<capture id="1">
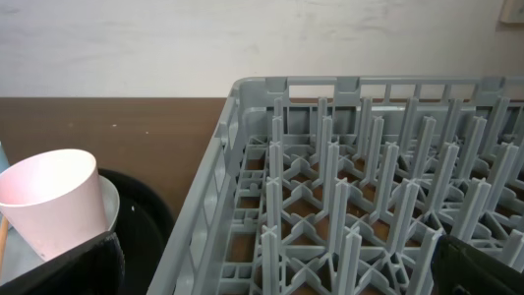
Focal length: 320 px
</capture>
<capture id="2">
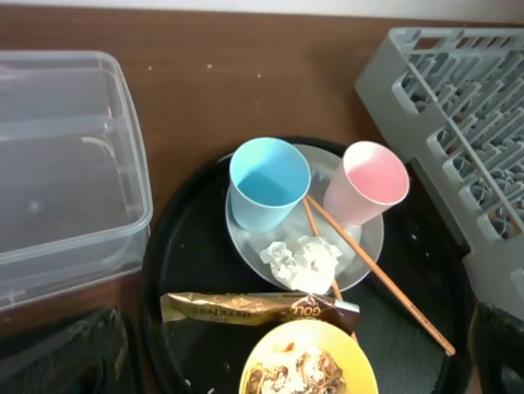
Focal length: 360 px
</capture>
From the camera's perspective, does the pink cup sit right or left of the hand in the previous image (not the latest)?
Left.

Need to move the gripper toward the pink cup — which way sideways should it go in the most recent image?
Right.

